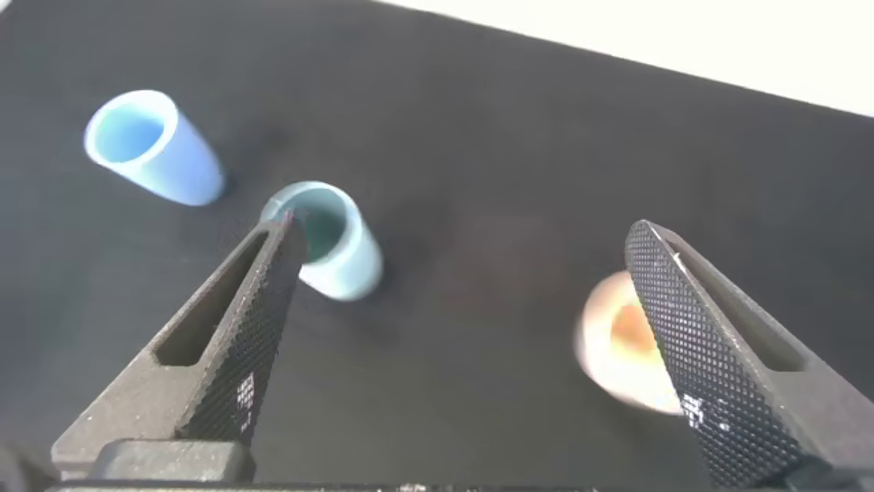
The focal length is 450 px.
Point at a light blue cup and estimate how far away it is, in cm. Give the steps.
Location: (165, 168)
Edge pixels: (140, 185), (179, 110)
Size in pixels = sqrt((179 - 140)**2 + (185 - 110)**2) = 85 px
Actual size ~ 7.6 cm
Depth = focal length * actual size / size in pixels = 450 * 7.6 / 85 = 40.2 cm
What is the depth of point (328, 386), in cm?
37.7
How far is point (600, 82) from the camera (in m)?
0.463
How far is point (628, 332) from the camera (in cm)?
30.4
